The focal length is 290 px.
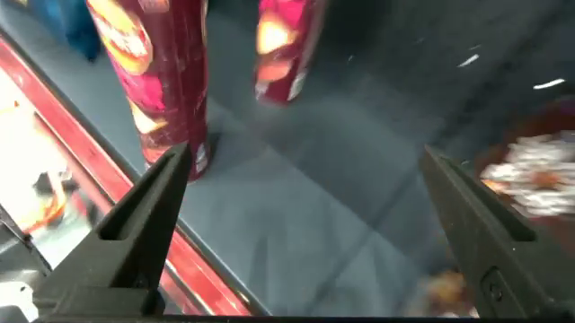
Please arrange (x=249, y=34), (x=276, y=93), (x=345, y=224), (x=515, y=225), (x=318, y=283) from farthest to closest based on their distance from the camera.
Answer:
(x=249, y=34) → (x=276, y=93) → (x=345, y=224) → (x=318, y=283) → (x=515, y=225)

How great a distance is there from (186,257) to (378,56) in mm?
341

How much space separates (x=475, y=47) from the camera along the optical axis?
323 millimetres

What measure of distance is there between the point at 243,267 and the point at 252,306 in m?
0.03

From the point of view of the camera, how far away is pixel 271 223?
0.29 metres

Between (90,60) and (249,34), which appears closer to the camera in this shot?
(90,60)

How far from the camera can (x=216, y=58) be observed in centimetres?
43.7

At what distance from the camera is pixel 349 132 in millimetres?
391

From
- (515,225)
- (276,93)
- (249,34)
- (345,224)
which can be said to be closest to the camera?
(515,225)

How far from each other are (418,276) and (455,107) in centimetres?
22.1

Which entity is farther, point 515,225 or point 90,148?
point 90,148

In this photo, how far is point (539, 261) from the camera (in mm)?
71

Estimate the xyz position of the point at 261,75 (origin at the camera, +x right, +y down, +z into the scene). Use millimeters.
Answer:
(-31, -109, 377)

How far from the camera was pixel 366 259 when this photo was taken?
0.28m

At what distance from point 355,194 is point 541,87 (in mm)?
219

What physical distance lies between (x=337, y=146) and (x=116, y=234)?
31.4 cm

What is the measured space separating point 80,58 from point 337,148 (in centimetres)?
35.9

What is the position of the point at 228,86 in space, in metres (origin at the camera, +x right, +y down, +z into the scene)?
(-0.078, -0.102, 0.403)

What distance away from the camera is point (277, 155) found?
342 millimetres

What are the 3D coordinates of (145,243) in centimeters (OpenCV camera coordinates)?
(-3.8, 2.3, 8.0)

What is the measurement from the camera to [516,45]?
29.9 centimetres

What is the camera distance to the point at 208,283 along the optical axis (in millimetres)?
255

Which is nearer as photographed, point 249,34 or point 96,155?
point 96,155
